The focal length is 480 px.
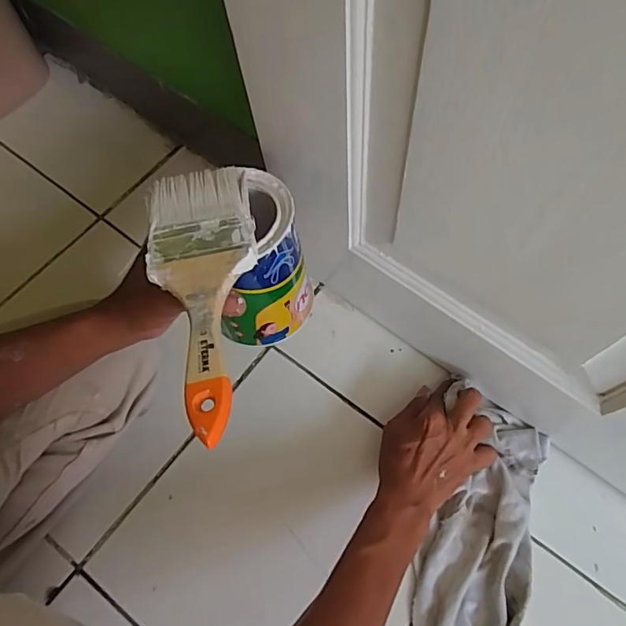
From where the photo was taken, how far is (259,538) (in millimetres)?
527

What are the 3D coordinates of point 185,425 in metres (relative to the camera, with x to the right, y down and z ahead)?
(-0.140, 0.127, 0.563)

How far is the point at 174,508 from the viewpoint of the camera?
0.540 metres

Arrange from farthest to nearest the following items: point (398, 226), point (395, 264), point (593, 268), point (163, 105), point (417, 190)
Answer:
point (163, 105) > point (395, 264) > point (398, 226) > point (417, 190) > point (593, 268)

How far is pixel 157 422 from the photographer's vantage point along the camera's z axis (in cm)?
56.1

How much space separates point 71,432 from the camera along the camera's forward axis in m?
0.462

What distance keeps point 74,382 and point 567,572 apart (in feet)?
1.689

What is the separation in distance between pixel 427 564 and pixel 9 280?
2.011 ft

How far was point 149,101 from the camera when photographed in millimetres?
830

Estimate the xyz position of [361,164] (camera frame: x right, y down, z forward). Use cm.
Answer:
(3.9, -11.6, 37.7)

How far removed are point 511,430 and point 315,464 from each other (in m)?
0.221

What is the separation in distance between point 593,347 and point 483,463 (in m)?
0.215

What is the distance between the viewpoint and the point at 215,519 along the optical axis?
1.766ft

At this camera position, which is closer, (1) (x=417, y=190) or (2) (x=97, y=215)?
(1) (x=417, y=190)

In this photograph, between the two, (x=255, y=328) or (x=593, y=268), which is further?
(x=255, y=328)

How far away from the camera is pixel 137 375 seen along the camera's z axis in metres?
0.483

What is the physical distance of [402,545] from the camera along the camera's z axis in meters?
0.419

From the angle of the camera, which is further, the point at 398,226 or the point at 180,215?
the point at 398,226

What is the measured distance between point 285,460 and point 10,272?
435 mm

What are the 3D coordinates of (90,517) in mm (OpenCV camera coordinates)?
(-226, 211, 527)

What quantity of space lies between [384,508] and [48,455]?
307 millimetres

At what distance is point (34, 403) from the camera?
42.7 cm

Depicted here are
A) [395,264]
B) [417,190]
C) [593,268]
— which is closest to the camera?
[593,268]
